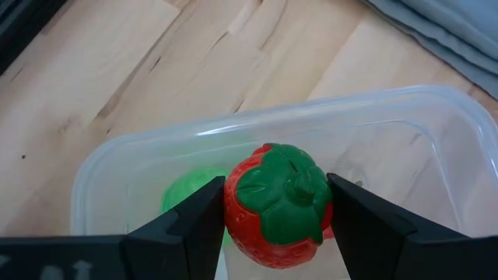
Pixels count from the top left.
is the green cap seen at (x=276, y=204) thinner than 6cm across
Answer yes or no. Yes.
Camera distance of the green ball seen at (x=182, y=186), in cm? 18.5
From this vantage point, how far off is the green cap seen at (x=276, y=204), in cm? 8.3
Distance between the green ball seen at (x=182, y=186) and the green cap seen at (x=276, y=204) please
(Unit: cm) 11.8
